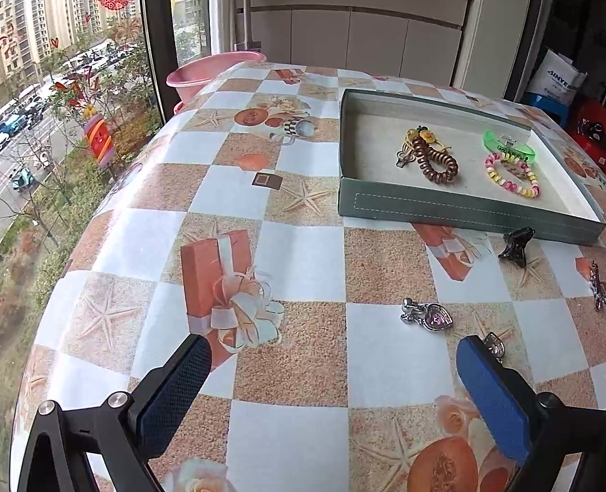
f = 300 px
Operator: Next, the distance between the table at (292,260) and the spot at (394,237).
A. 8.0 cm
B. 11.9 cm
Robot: A. 8.0 cm
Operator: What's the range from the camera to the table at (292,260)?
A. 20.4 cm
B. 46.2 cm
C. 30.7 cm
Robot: A. 20.4 cm
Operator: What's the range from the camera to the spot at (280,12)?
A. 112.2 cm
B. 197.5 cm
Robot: A. 112.2 cm
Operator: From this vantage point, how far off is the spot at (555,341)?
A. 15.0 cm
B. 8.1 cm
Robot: A. 15.0 cm
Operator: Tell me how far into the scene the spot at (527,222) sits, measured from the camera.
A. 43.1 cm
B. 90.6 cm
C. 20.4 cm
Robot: C. 20.4 cm
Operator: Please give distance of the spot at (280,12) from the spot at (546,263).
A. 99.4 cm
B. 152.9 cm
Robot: B. 152.9 cm
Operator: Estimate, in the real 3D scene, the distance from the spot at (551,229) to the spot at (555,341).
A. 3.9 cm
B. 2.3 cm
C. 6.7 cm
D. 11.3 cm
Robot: D. 11.3 cm
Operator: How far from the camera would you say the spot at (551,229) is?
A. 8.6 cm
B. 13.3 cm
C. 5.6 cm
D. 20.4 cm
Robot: D. 20.4 cm
